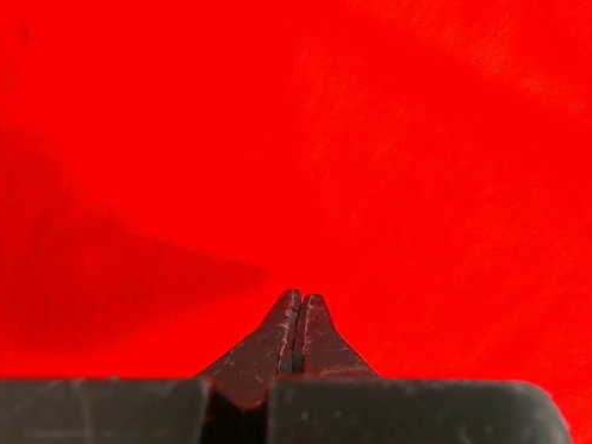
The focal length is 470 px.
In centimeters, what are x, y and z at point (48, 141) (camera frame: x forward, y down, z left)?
(12.5, -2.1, 6.4)

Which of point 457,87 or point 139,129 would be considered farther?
point 457,87

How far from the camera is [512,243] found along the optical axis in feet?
0.607

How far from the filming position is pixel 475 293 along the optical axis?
0.616 ft

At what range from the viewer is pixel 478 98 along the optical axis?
0.531ft

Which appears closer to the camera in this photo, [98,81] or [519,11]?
[98,81]

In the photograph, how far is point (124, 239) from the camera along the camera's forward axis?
13.5cm

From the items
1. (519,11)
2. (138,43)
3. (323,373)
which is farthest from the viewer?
(519,11)

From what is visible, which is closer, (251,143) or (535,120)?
(251,143)

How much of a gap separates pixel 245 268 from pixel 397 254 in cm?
5.6

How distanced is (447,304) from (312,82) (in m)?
0.103

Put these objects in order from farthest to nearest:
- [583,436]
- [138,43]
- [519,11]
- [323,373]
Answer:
[583,436]
[519,11]
[138,43]
[323,373]

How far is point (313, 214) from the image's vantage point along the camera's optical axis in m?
0.150

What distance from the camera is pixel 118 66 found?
12.4cm

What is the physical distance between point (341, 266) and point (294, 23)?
0.077 metres

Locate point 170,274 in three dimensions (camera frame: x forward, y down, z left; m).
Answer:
(0.141, 0.016, 0.037)

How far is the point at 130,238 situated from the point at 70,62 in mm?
48

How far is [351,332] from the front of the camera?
0.171 meters

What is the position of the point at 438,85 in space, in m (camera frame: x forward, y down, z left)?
(0.156, -0.046, -0.048)

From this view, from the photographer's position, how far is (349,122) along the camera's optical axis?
149mm

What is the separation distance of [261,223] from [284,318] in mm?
38

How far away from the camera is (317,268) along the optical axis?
15.6cm

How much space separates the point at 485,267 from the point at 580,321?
0.070 m
